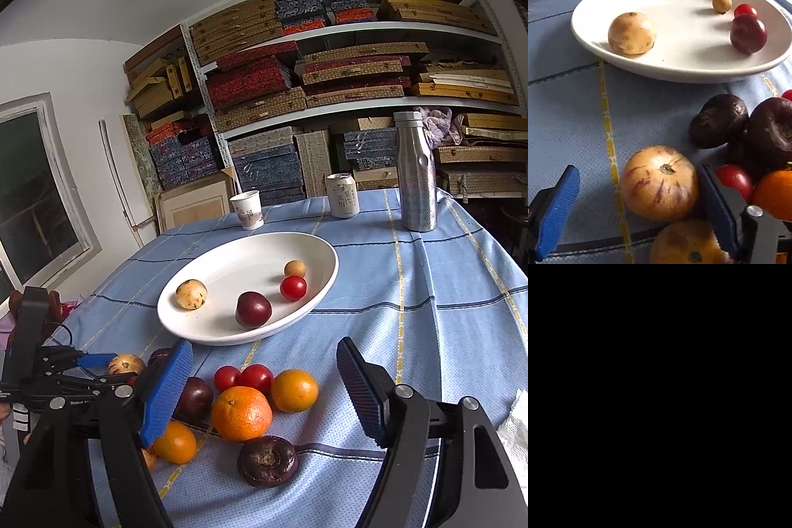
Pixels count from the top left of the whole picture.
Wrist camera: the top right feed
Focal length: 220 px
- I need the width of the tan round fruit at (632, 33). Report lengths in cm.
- 4.3 centimeters
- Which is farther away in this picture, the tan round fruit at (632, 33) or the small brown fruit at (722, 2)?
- the small brown fruit
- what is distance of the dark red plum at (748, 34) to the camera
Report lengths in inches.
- 6.8 inches
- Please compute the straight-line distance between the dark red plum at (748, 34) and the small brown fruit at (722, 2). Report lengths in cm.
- 10.0 centimeters
